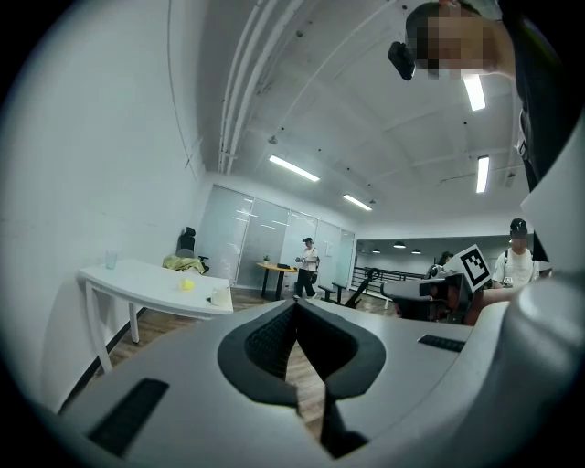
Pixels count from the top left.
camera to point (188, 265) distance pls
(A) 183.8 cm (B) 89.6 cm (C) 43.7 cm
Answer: (A) 183.8 cm
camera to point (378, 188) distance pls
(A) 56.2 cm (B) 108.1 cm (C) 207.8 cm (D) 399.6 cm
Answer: (D) 399.6 cm
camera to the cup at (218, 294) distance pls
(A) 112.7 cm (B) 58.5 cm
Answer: (B) 58.5 cm
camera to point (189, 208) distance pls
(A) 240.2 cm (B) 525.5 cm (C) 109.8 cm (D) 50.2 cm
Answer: (A) 240.2 cm
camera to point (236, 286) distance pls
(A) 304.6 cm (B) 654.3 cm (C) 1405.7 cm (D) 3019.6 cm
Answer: (A) 304.6 cm
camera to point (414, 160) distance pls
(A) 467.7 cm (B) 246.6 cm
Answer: (B) 246.6 cm
